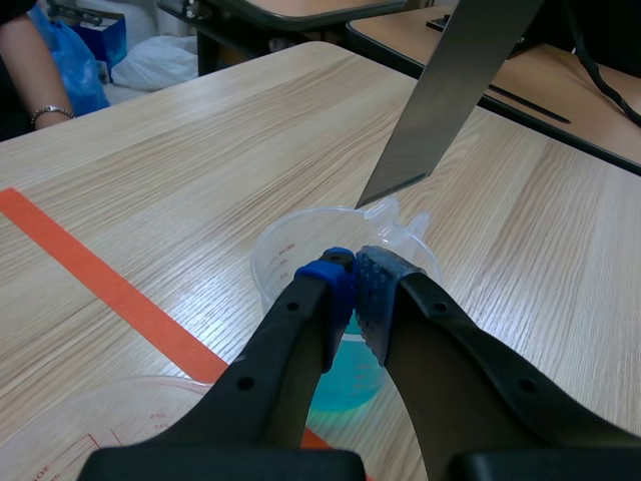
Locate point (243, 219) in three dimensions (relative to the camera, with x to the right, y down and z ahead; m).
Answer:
(-0.068, -0.024, 0.335)

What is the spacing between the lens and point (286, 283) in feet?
0.783

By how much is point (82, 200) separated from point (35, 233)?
0.149 ft

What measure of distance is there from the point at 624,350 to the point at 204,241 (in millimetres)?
340

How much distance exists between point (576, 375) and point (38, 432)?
31.7 centimetres

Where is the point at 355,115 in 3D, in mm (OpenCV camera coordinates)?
(39, -168, 498)

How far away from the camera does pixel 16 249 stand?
27.6cm

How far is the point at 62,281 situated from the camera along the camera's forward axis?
264mm

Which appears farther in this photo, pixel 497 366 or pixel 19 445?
pixel 19 445

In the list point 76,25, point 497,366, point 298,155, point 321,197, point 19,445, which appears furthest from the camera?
point 76,25

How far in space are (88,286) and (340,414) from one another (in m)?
0.187

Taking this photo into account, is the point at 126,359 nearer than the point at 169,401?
No

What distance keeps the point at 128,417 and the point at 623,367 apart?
1.095 feet

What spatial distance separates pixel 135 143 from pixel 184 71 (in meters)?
1.613

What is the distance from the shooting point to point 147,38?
1991 mm

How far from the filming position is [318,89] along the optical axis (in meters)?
0.531

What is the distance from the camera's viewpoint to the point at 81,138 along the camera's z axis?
14.78 inches

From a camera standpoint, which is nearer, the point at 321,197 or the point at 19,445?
the point at 19,445

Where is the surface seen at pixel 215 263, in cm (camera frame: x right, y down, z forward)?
(-8.2, 1.1, 29.8)

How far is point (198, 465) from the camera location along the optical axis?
44mm

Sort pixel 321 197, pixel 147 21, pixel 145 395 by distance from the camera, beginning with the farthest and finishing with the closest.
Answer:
pixel 147 21, pixel 321 197, pixel 145 395

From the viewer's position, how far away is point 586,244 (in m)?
0.393

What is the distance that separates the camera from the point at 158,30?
2044 millimetres
